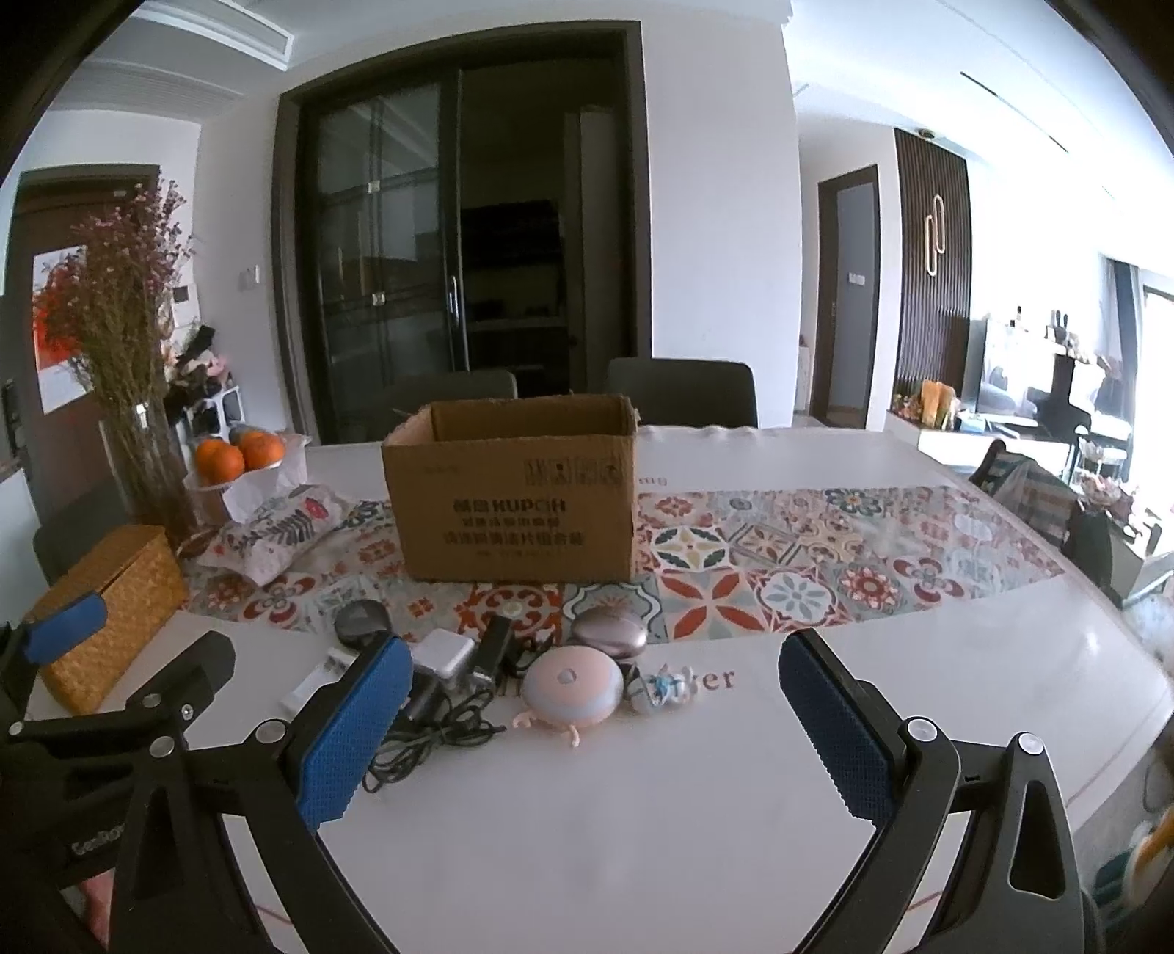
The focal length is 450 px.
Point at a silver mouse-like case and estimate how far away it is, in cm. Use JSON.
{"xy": [608, 629], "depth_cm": 34.4}
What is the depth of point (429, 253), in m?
1.502
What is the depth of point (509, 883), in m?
0.184
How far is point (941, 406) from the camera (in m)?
2.048
